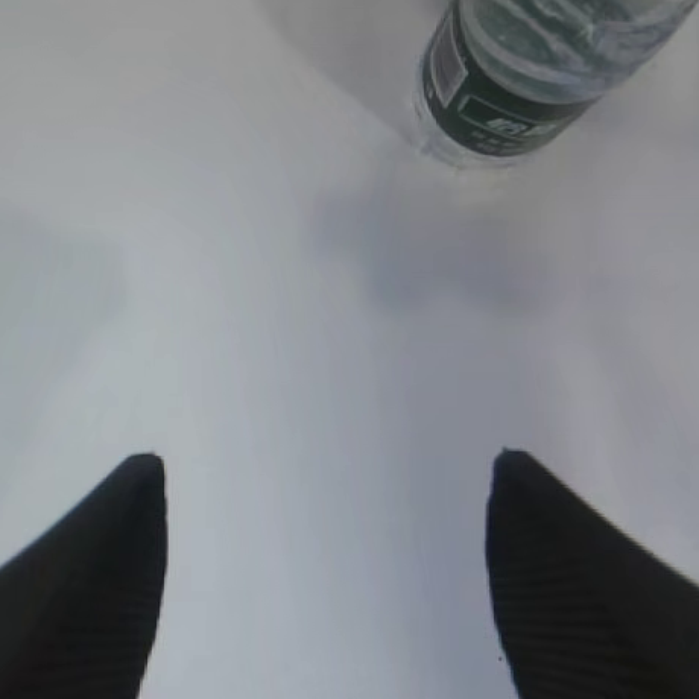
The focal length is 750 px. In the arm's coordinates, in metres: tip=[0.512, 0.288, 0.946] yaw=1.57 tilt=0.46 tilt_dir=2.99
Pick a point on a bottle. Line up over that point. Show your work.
Bottle: at (531, 44)
Going straight down, the gripper lands at: (288, 431)
Error right in the picture ≈ 0.058 m
Error up in the picture ≈ 0.107 m
Picture right, in the arm's axes = (cos(yaw), sin(yaw)) = (cos(1.57), sin(1.57)) = (0.001, 1.000)
Picture up, in the arm's axes = (-sin(yaw), cos(yaw)) = (-1.000, 0.001)
Move = error right × picture right + error up × picture up = 0.058 × (0.001, 1.000) + 0.107 × (-1.000, 0.001) = (-0.107, 0.058) m
Target = tip + move = (0.512, 0.288) + (-0.107, 0.058) = (0.405, 0.346) m
Length of the move = √((-0.107)² + 0.058²) = 0.122 m
Lined up before moving (within 0.02 m)? 0.122 ≥ 0.02, so no
